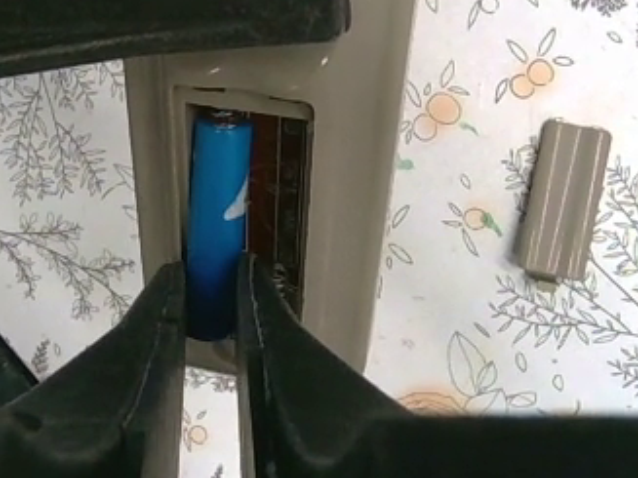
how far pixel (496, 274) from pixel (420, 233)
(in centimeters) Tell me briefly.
Approximately 3.2 cm.
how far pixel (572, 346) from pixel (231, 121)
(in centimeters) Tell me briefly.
Approximately 21.4 cm.
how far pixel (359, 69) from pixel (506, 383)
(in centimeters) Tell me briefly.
Approximately 21.6 cm.
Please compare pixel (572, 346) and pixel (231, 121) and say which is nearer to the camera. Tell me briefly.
Pixel (231, 121) is closest.
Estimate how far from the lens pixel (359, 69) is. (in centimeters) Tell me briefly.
The depth is 11.7 cm.
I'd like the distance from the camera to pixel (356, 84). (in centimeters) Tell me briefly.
11.8 cm, roughly.
